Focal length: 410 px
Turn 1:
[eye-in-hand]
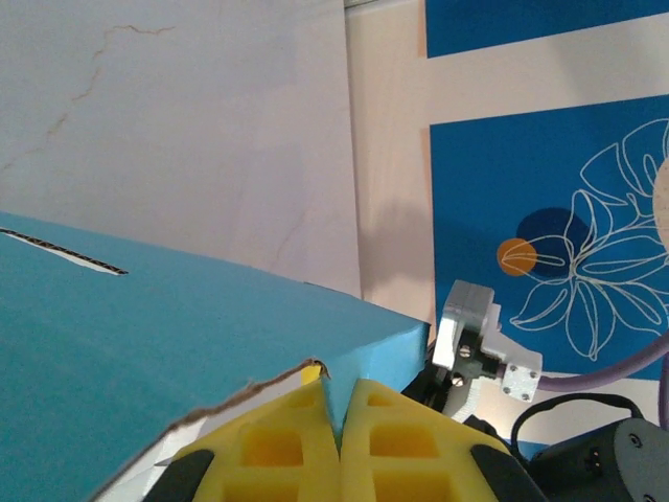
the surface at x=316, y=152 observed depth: 57.3 cm
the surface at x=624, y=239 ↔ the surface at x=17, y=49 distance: 72.9 cm
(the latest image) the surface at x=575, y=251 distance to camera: 63.9 cm
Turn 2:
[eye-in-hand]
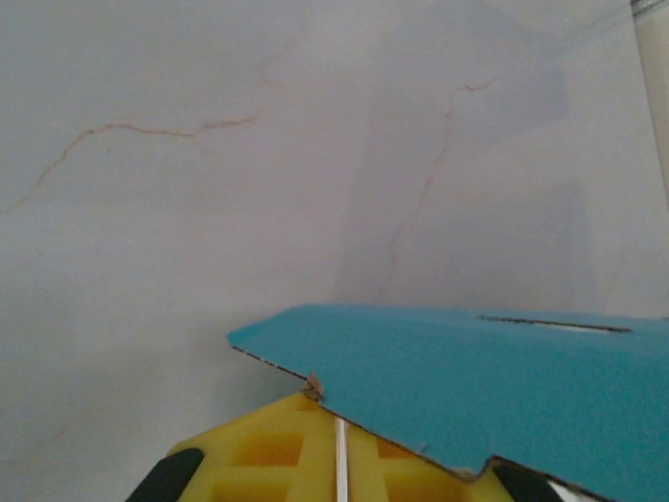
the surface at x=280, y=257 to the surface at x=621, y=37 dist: 61.6 cm
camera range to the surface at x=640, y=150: 53.0 cm
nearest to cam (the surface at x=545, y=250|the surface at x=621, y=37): The surface at x=545, y=250
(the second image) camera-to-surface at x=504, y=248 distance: 30.6 cm
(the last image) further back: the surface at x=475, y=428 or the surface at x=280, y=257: The surface at x=280, y=257
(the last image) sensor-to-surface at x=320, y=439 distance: 6.8 cm
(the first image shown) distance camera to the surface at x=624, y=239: 61.3 cm
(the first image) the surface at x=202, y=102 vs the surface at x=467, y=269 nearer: The surface at x=202, y=102
